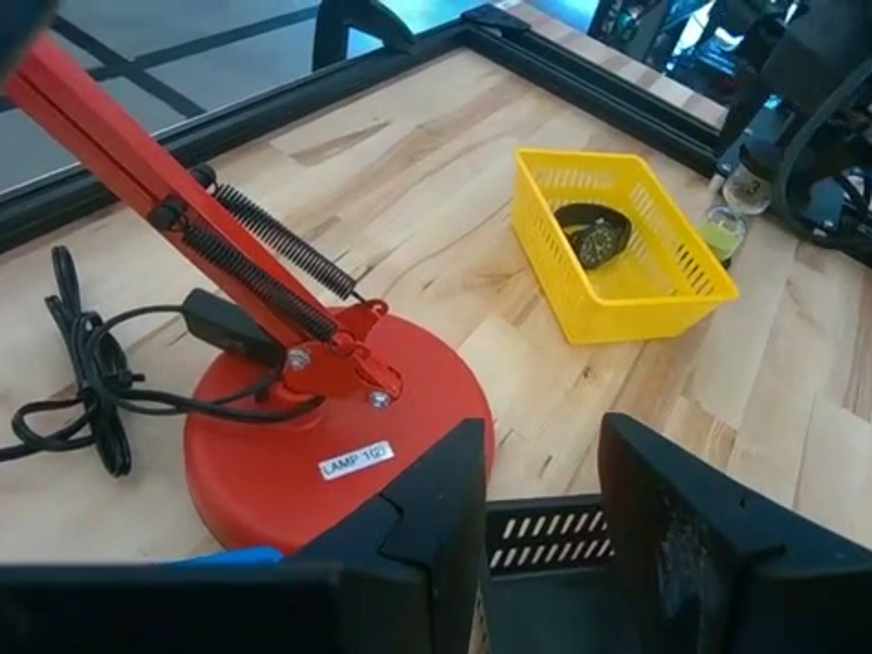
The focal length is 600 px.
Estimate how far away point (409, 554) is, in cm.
5.9
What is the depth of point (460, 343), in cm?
36.9
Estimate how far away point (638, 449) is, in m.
0.089
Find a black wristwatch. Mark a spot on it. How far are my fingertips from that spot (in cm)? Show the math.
Where the fingertips would meet: at (550, 439), depth ≈ 11.0 cm
Black wristwatch: at (598, 229), depth ≈ 42.7 cm
Ahead = object depth - fingertip depth = 42.7 - 11.0 = 31.7 cm
Right of the fingertips ≈ 6.4 cm
Down from the fingertips ≈ -9.5 cm
Total distance = √(ahead² + right² + down²) = √(31.7² + 6.4² + (-9.5)²) = 33.7 cm
